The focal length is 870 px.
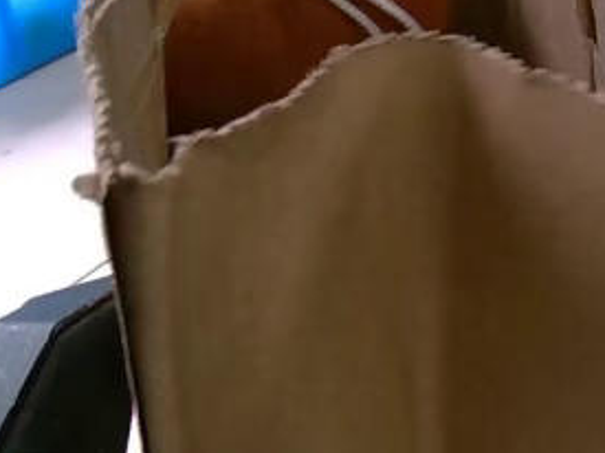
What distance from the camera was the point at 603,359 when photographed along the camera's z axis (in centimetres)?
7.7

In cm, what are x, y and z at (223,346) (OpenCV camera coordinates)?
(-0.6, 1.0, 7.0)

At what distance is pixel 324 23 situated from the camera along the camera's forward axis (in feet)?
0.55

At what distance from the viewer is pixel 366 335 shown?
3.41 inches

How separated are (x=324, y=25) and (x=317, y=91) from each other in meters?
0.09

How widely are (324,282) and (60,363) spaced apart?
24mm

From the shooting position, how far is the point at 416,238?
87mm

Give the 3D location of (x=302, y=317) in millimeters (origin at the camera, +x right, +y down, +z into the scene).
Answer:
(0, 8, 78)

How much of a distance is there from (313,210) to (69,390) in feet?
0.09

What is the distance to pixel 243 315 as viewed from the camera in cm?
7.2

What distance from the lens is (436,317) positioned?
9.0cm

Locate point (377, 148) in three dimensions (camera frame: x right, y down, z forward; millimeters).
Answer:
(7, -7, 83)

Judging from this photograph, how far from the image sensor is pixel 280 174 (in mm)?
73

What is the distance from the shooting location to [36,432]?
7.0cm

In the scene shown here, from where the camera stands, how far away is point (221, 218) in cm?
6.8

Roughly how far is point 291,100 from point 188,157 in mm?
14

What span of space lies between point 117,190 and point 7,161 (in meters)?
0.34
